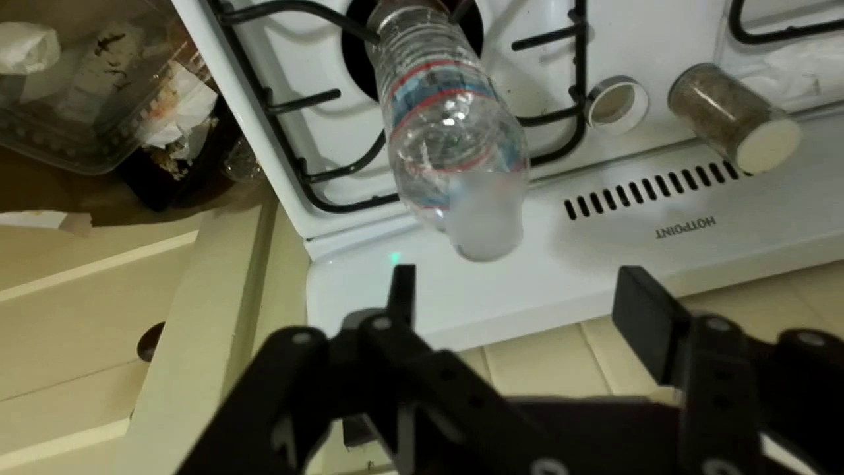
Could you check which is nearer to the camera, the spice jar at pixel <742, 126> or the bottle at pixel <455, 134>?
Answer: It's the bottle.
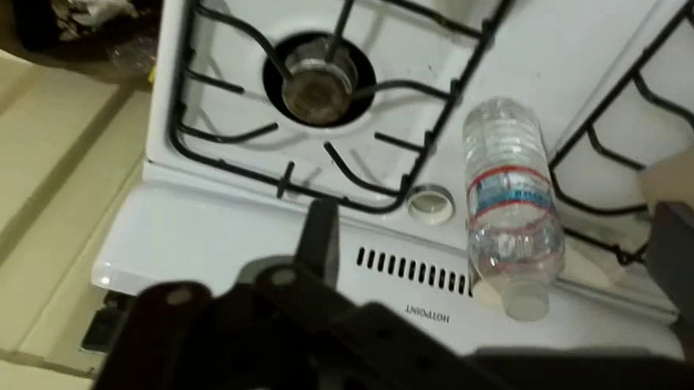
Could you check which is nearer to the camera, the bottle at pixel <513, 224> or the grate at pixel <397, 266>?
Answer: It's the bottle.
